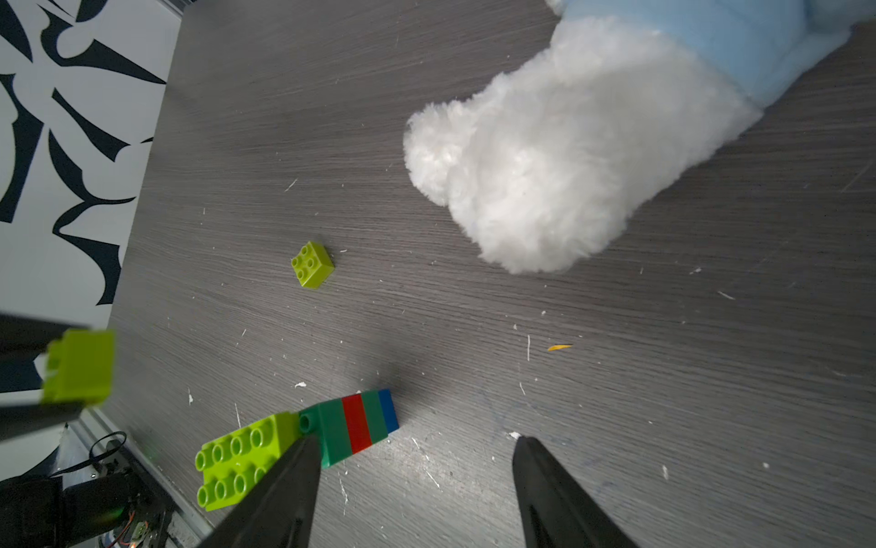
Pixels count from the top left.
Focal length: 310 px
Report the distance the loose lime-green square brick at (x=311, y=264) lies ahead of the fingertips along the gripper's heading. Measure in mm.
220
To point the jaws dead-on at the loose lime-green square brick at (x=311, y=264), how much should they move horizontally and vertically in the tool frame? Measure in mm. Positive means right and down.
-114, 41
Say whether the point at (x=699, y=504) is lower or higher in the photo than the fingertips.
lower
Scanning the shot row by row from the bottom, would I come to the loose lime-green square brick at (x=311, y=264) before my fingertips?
no
